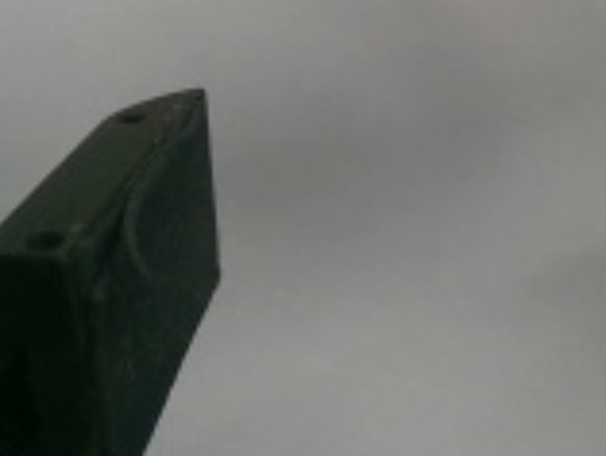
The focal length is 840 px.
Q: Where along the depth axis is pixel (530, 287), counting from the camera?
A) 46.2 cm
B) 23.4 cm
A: B
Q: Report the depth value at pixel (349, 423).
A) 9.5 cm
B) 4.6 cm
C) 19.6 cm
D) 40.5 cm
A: C
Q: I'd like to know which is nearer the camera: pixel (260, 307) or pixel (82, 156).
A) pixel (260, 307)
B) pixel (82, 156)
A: B
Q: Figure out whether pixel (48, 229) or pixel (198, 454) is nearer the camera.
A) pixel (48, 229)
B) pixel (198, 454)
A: A
